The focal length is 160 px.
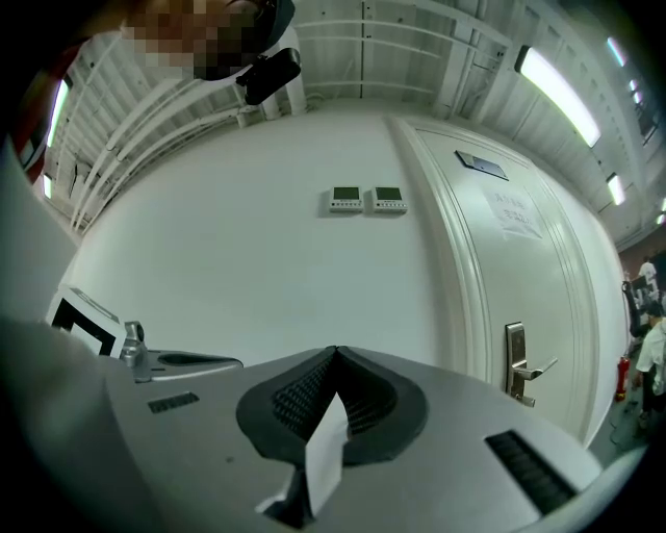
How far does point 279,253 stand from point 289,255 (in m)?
0.03

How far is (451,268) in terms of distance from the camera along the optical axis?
0.30m

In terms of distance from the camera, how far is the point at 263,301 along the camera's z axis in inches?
12.28

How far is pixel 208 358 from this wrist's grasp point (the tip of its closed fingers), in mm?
138

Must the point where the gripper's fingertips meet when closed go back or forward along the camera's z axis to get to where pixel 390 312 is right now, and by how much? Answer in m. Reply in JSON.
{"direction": "forward", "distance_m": 0.187}

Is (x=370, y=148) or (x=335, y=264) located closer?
(x=335, y=264)

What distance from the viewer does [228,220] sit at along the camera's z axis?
40.4 centimetres

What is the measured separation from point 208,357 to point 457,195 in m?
0.68

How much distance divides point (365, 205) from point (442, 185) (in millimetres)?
276

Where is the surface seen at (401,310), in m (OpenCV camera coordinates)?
(0.128, 0.086, 0.294)

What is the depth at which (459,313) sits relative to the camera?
0.866ft

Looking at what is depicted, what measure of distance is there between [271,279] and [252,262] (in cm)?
7.0

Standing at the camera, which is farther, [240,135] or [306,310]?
[240,135]

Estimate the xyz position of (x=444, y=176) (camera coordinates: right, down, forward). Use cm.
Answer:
(37.6, -31.7, 43.7)

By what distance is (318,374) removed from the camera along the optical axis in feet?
0.27

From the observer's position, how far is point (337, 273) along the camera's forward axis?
1.076 feet

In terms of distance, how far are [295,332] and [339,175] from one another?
0.45 m

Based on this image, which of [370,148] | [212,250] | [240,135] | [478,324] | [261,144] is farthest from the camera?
[240,135]

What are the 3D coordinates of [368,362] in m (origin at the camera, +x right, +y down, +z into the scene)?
(0.018, 0.053, 0.079)

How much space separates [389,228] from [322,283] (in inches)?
8.19

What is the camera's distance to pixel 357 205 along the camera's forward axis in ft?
1.24

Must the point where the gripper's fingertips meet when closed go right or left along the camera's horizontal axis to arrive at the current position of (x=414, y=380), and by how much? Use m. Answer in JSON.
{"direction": "right", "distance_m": 0.041}

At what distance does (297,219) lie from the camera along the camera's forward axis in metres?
0.39

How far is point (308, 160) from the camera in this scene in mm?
480

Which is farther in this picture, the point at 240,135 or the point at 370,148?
the point at 240,135

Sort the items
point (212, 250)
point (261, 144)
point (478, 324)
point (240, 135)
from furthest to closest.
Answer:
point (240, 135), point (261, 144), point (212, 250), point (478, 324)

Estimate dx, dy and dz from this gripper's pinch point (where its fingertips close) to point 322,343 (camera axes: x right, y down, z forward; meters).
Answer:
(-0.020, 0.089, 0.172)
